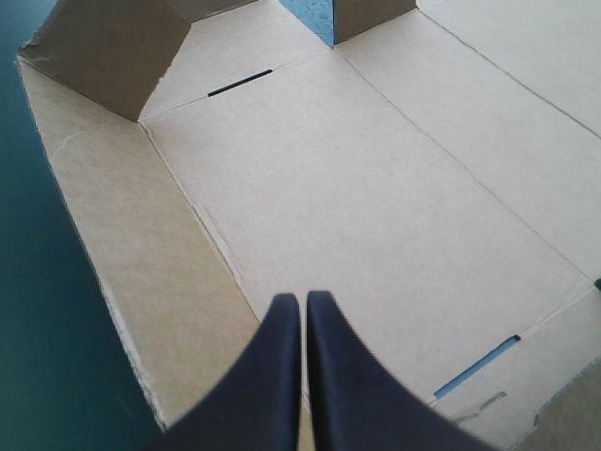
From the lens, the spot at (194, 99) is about 393 mm away.
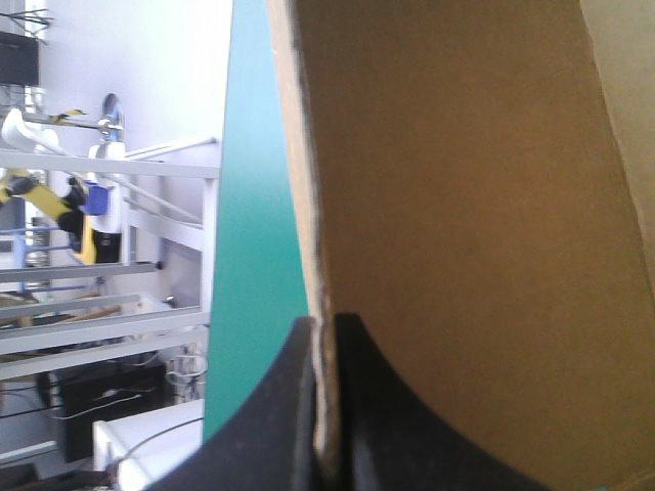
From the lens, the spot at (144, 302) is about 3266 mm away.
